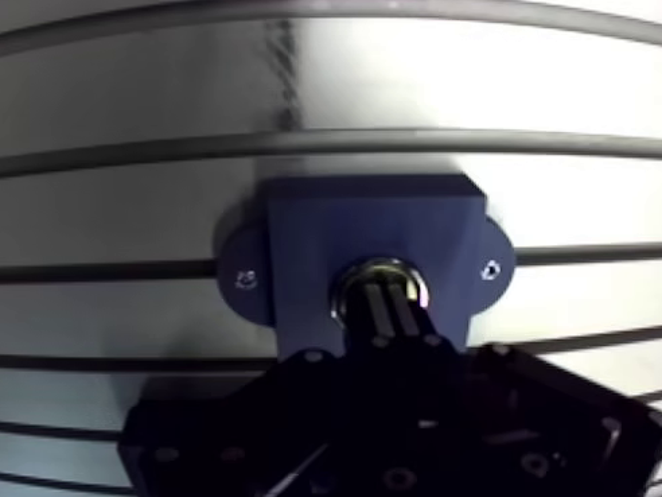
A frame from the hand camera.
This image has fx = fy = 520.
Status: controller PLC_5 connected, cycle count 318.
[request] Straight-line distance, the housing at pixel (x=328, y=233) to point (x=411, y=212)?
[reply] 1.1 inches
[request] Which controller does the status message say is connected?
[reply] PLC_5
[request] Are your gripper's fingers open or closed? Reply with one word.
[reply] Closed
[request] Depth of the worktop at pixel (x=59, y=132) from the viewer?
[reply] 6.8 inches
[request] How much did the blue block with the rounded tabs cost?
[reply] Can't tell from the photo.
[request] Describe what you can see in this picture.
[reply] A dark gripper reaches towards a shiny metal ring in a blue block with a rounded tab on each side, resting on a pale surface crossed by dark grooves.
